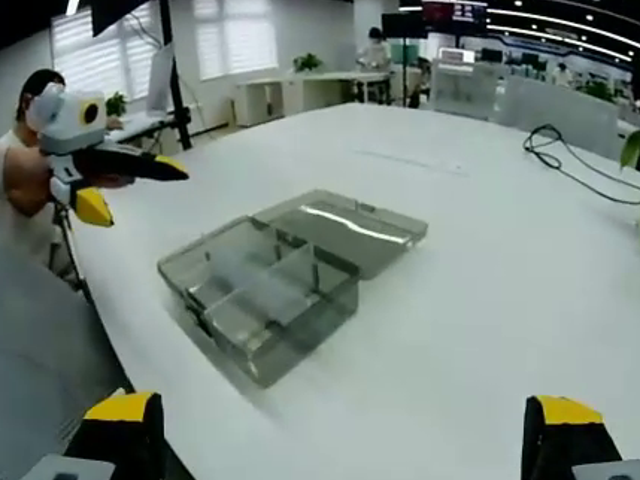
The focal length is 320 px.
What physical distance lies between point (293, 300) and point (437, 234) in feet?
0.641

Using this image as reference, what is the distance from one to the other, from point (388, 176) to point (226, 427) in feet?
1.496

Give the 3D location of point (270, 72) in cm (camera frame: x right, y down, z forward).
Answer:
(-89.8, -292.9, 491.5)

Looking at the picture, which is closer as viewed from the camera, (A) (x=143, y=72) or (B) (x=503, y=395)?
(B) (x=503, y=395)

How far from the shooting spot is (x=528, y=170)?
0.541 meters

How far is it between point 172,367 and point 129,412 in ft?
0.557

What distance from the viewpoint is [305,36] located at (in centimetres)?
501.7

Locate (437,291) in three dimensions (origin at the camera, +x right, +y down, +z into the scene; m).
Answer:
(0.111, 0.048, 0.280)

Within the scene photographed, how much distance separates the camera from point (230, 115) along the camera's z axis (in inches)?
189.47

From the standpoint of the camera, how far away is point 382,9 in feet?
15.034

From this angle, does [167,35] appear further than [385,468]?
Yes

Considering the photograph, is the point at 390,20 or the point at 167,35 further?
the point at 390,20

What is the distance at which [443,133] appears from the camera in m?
0.793

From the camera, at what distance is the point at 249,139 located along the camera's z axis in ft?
2.818

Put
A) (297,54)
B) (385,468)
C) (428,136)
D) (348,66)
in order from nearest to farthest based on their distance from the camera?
(385,468), (428,136), (297,54), (348,66)

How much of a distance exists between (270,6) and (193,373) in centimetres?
597.4

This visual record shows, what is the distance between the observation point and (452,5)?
1978 mm

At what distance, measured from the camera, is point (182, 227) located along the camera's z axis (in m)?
0.437

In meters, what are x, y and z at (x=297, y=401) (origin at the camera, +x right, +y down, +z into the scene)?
(-0.017, 0.112, 0.199)

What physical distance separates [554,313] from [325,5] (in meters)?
6.625

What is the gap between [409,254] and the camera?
33.5 centimetres

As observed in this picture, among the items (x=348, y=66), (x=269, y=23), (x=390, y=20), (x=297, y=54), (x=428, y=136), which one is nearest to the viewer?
(x=428, y=136)

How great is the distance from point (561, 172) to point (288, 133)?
72.1 cm
